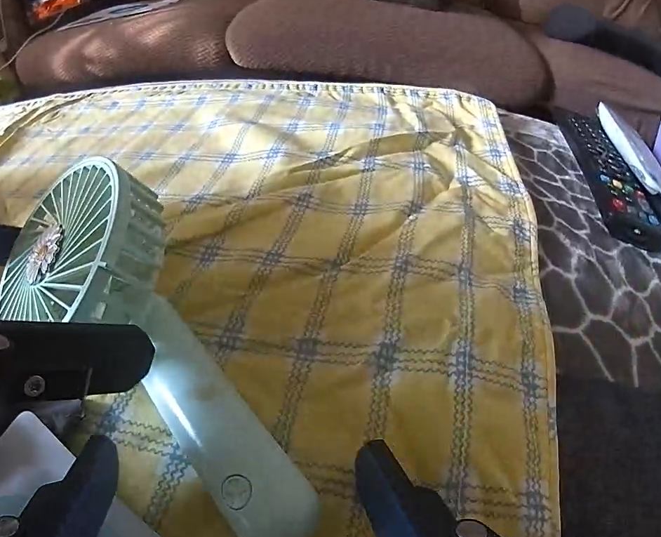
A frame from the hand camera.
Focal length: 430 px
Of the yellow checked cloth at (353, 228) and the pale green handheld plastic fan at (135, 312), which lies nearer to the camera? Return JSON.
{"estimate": "pale green handheld plastic fan"}
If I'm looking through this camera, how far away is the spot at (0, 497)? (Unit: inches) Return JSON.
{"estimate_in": 3.6}
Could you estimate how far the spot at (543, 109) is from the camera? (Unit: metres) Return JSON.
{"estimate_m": 0.747}
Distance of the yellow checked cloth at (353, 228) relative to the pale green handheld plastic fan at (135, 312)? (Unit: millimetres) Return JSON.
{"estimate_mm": 111}
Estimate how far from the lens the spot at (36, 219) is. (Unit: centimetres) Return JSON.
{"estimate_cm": 14.7}
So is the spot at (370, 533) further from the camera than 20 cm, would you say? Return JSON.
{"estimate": false}
